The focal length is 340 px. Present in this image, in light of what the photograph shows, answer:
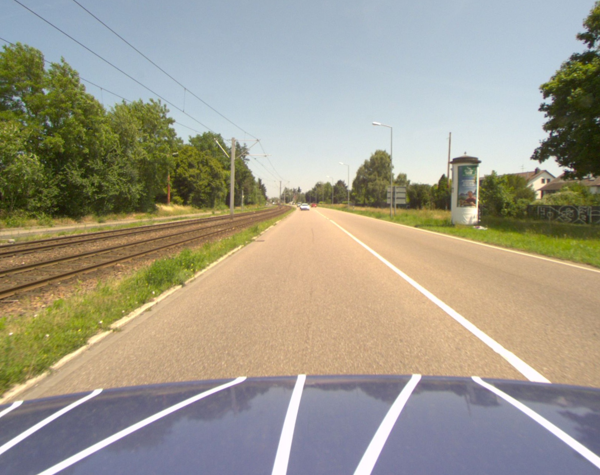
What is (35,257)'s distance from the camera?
10298 millimetres

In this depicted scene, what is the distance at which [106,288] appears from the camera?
7020 millimetres

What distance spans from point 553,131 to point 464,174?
456 inches

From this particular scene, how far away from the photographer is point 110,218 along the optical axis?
95.3ft

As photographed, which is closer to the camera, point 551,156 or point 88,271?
point 88,271

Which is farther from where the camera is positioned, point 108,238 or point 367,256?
point 108,238

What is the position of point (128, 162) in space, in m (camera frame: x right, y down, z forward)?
(-15.26, -6.75, 29.89)

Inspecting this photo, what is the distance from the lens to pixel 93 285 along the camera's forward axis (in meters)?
7.16

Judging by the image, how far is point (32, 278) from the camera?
7.82m

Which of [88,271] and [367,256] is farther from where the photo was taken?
[367,256]

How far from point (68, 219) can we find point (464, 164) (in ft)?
87.0

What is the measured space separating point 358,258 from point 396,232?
900 cm

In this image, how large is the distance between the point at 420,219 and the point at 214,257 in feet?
67.6

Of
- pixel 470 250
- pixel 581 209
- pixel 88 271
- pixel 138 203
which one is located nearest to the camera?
pixel 88 271

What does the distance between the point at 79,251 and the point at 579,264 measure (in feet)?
48.7

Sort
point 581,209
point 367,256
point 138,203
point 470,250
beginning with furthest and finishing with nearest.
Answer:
point 138,203, point 581,209, point 470,250, point 367,256

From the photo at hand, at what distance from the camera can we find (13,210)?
20775mm

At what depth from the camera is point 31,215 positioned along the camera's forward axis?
21600 mm

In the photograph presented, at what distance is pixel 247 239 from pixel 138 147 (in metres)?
23.1

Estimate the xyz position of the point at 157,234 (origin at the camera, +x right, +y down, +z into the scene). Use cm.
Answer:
(-717, -20, 1722)

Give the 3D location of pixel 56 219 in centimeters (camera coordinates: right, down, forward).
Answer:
(-1711, -133, 2400)

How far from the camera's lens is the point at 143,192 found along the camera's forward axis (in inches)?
1374

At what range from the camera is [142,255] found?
11.3 meters
